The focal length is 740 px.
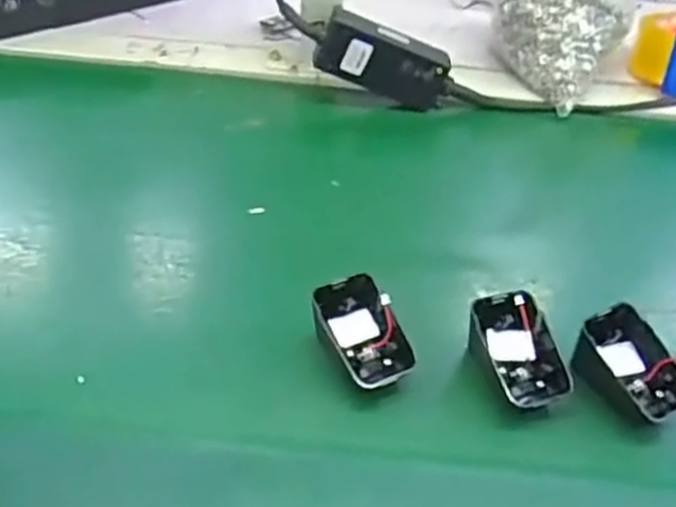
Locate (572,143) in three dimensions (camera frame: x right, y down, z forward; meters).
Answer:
(0.229, -0.108, 0.726)

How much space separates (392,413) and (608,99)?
17.81 inches

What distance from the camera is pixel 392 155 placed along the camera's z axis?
718 mm

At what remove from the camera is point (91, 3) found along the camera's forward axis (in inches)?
29.75

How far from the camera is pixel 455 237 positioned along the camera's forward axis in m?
0.732

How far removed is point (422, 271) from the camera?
741 mm

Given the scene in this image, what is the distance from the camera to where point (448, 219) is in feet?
2.390

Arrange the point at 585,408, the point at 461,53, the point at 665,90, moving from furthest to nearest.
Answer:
the point at 461,53 → the point at 665,90 → the point at 585,408

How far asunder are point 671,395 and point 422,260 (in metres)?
0.331

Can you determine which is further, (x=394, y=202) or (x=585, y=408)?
(x=394, y=202)

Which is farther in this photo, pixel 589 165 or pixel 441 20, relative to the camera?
pixel 441 20

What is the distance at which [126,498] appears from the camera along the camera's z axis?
14.37 inches

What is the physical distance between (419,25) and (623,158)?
0.279m

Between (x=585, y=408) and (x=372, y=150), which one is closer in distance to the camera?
(x=585, y=408)

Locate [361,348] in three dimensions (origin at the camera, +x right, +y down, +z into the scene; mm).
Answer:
(14, 57, 446)

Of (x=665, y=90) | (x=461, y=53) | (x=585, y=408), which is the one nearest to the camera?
(x=585, y=408)

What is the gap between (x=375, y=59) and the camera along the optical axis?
0.647 metres

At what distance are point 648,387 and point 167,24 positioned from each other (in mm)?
719

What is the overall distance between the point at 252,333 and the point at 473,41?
394mm

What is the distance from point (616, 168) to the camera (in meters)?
0.785

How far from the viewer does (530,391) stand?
0.436 m

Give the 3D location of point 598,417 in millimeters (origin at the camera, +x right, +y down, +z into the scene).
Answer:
(154, 97, 441)

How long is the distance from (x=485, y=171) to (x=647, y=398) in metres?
0.323
